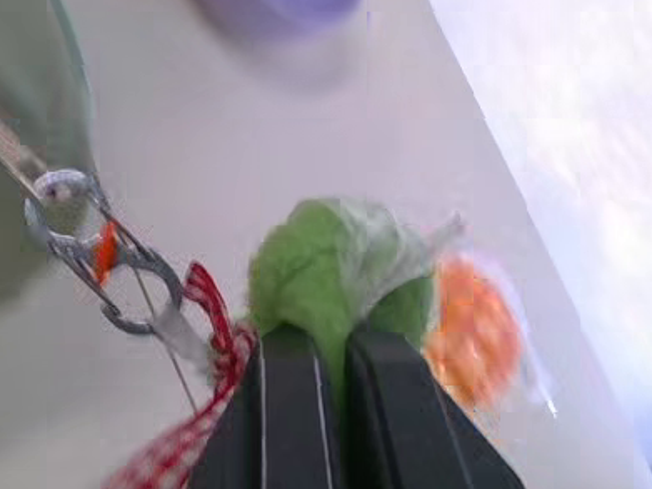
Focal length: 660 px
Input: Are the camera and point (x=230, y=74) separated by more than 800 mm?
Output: no
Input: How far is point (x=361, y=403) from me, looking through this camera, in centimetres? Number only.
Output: 7.5
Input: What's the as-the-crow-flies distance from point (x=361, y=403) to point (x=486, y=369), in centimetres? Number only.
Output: 41.3
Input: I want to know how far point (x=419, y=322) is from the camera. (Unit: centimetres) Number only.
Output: 11.1
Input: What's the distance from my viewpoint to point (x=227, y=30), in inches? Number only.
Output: 16.6
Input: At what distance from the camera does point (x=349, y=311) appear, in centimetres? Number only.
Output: 9.2
